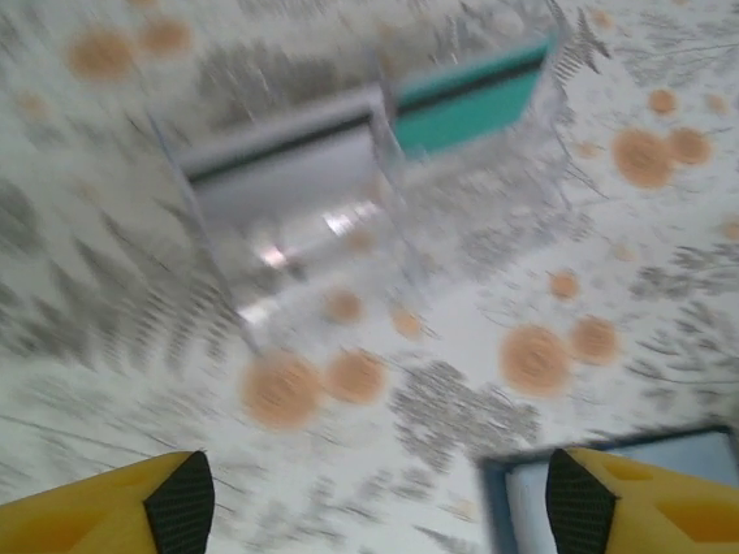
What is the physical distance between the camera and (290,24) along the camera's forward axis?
0.347 meters

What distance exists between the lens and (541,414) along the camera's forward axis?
0.942ft

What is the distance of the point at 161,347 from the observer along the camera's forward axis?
0.880 feet

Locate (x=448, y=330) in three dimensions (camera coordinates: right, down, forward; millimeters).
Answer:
(46, 31, 294)

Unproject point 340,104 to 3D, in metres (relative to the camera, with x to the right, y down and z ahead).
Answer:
(-0.013, -0.075, 0.221)

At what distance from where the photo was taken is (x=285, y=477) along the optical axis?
257mm

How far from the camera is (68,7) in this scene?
326 millimetres

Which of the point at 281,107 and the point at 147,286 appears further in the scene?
the point at 281,107

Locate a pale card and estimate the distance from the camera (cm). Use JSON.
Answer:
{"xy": [280, 176], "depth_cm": 22.2}

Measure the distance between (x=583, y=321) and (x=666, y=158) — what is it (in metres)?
0.146

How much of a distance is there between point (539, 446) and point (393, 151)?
0.180 meters

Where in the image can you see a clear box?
[327,236]

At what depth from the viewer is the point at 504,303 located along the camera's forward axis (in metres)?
0.305

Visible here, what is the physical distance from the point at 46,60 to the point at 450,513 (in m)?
0.357

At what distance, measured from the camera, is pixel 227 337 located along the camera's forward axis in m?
0.275

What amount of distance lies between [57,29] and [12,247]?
14.8 cm

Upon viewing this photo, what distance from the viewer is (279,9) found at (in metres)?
0.349

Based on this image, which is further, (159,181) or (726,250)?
(726,250)

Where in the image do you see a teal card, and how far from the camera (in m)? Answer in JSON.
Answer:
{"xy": [469, 102], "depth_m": 0.248}

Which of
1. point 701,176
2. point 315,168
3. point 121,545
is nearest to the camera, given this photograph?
point 121,545
